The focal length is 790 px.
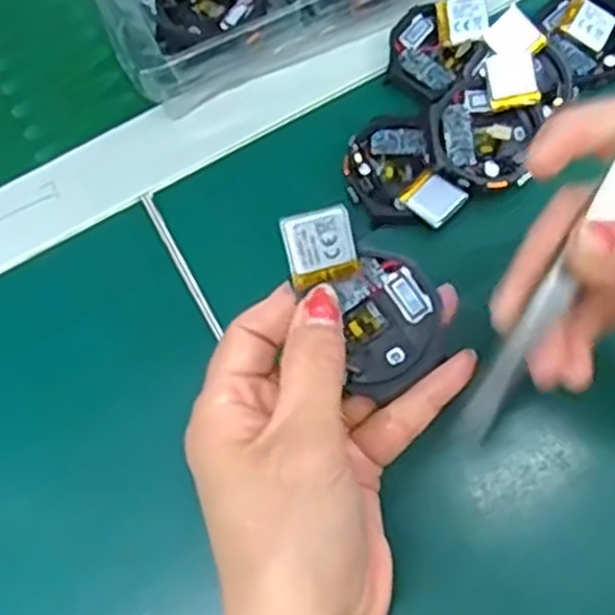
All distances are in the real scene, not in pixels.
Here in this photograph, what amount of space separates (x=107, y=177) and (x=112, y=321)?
0.068 m

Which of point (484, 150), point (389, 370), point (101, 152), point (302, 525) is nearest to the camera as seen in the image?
point (302, 525)

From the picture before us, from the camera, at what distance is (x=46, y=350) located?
0.357 m

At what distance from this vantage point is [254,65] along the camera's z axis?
37.5cm

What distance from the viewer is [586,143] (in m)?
0.230

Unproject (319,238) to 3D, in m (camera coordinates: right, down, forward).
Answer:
(0.004, -0.022, 0.250)

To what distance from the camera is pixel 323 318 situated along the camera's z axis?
10.00 inches

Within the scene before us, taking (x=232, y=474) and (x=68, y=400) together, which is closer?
(x=232, y=474)

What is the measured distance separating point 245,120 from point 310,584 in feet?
0.747

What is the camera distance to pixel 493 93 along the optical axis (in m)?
0.341

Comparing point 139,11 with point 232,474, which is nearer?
point 232,474

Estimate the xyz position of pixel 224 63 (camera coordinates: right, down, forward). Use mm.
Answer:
(-39, -114, 372)

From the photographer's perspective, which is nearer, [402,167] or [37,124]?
[402,167]

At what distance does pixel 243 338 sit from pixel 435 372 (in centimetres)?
6.5

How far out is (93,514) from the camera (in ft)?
1.091

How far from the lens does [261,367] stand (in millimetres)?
264

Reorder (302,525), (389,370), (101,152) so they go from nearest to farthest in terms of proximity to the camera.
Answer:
(302,525)
(389,370)
(101,152)

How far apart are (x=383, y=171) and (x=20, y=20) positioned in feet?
0.683

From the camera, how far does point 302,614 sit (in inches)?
8.69

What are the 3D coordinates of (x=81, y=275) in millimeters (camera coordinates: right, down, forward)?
(-102, -14, 364)

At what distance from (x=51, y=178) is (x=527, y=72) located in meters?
0.221

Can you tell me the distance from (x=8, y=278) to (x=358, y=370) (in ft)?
0.600

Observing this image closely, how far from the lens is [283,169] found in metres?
0.369
